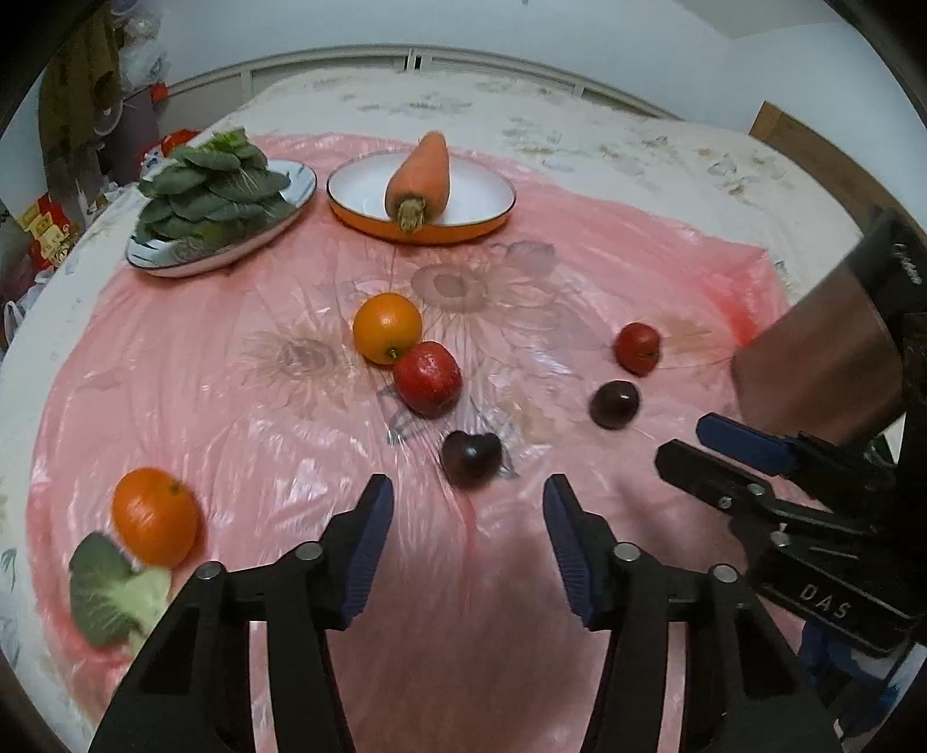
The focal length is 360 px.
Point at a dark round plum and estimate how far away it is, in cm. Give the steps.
Location: (471, 458)
Edges: (440, 458), (503, 463)
Apparent span = √((503 − 440)² + (463 − 458)²) = 63 px
Actual span ≈ 2.8 cm
Depth = focal length × actual span ÷ apparent span = 360 × 2.8 ÷ 63 = 16.0 cm
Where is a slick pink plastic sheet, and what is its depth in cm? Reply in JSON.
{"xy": [232, 371], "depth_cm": 16.1}
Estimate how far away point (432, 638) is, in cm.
11.6
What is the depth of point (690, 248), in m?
0.331
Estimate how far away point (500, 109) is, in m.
0.572
